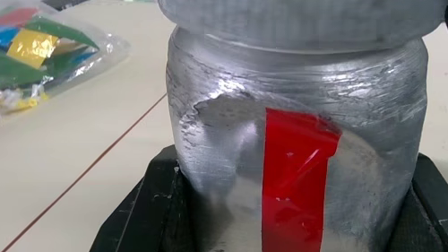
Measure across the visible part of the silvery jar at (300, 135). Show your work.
Physical size ≈ 4.5 cm
Opposite edges: (174, 135), (420, 135)
Size in the image = 420 − 174 = 246 px
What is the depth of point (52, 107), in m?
0.378
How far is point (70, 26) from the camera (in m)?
0.413
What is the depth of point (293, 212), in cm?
6.3
